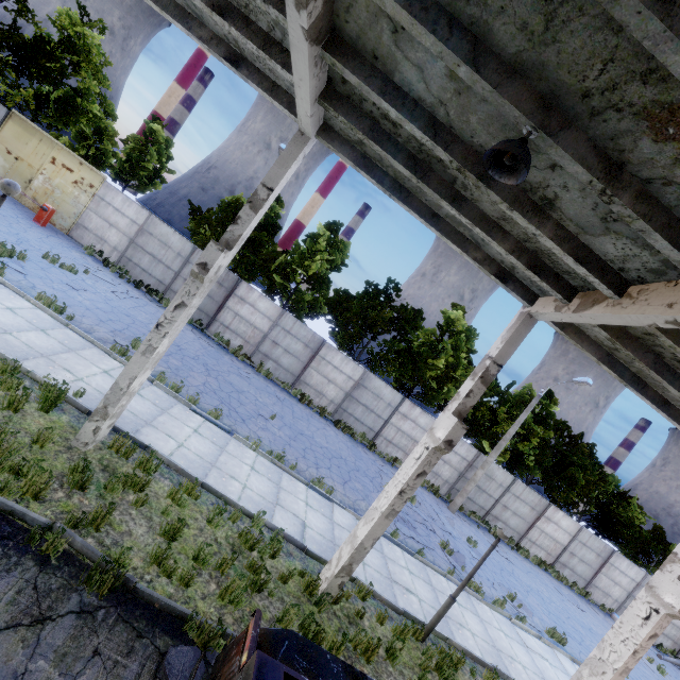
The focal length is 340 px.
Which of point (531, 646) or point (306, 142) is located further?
point (531, 646)

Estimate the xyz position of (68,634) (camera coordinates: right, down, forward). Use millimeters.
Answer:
(-3315, 3601, 4152)

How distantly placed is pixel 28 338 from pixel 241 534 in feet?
24.2

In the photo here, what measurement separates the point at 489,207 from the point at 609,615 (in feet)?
101

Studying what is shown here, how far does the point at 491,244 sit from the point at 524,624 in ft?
48.4

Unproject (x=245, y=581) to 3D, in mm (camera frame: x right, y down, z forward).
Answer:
(-1794, 4613, 6488)

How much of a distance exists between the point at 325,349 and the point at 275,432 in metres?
7.56

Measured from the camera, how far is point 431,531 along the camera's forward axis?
15.1 m

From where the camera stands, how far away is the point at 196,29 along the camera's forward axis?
6332 millimetres

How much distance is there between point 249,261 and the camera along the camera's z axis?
21438 mm

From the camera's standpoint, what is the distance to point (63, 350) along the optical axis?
9234mm

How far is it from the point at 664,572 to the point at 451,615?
558cm

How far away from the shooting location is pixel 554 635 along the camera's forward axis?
13312 mm

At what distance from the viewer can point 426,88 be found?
449cm

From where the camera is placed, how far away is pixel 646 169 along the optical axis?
363 cm

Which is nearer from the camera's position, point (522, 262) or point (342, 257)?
point (522, 262)

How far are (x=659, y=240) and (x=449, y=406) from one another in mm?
4687

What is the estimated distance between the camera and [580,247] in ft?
16.8

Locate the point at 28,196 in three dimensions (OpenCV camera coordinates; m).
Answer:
(-15.64, -7.22, 17.05)

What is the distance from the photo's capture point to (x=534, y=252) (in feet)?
19.9

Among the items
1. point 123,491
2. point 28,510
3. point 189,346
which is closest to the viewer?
point 28,510

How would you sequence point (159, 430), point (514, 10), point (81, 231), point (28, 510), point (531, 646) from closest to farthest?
point (514, 10)
point (28, 510)
point (159, 430)
point (531, 646)
point (81, 231)

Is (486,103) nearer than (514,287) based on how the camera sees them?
Yes
